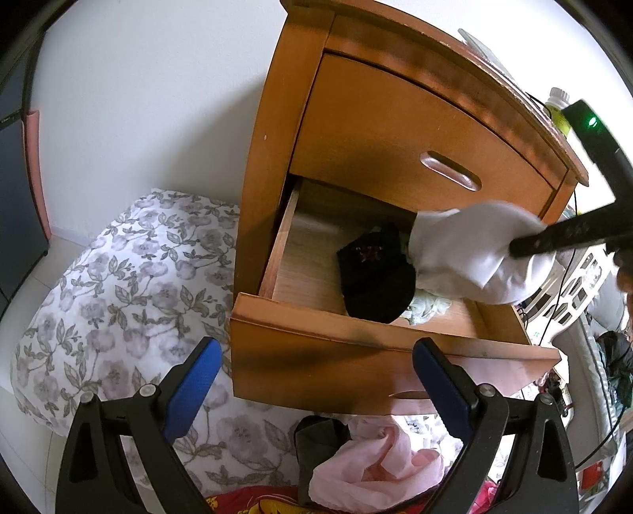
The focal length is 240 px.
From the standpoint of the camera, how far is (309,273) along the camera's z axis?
0.982 feet

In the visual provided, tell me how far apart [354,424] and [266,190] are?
300mm

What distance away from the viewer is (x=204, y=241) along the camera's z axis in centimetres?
53.0

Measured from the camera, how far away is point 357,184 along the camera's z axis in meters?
0.269

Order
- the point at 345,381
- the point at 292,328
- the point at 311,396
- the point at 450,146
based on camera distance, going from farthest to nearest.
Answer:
the point at 450,146
the point at 311,396
the point at 345,381
the point at 292,328

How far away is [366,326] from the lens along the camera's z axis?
0.449ft

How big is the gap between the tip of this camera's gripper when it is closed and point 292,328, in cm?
1.4

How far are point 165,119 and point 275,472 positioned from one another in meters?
0.868

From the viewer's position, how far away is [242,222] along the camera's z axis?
0.987 ft

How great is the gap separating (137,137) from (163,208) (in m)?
0.299

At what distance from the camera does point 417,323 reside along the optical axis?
28.9 centimetres

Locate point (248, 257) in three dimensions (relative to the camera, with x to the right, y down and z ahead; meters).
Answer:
(-0.096, -0.019, 0.339)

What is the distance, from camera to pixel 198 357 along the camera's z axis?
91mm

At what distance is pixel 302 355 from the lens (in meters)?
0.141

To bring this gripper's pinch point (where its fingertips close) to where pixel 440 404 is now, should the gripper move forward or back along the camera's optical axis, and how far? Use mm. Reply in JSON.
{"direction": "back", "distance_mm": 53}

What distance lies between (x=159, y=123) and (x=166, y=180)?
19.8 centimetres

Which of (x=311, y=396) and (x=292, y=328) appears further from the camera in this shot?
(x=311, y=396)

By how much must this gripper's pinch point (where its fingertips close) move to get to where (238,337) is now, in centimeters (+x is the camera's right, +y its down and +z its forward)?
(-4.4, 0.3, 0.1)

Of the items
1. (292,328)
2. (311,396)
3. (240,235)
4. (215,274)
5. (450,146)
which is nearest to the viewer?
(292,328)

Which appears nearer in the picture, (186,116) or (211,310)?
(211,310)

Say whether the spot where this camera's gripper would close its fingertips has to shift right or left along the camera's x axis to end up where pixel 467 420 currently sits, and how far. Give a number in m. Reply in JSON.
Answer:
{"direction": "right", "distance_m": 0.049}

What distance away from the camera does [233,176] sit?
64.0 cm

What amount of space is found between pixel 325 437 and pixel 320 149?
1.120 feet

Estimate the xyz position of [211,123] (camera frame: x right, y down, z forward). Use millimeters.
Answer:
(-287, -410, 534)

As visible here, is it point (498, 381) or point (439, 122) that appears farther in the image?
point (439, 122)

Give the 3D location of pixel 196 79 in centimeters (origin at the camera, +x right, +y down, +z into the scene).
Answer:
(-32.5, -52.3, 44.2)

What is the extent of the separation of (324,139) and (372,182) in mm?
76
